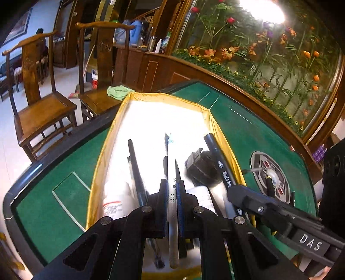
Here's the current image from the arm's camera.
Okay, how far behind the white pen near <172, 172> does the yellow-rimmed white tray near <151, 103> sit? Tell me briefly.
Roughly 127 mm.
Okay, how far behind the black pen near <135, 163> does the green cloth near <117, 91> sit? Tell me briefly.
Roughly 655 mm.
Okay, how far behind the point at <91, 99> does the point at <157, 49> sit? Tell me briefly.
Roughly 438 mm.
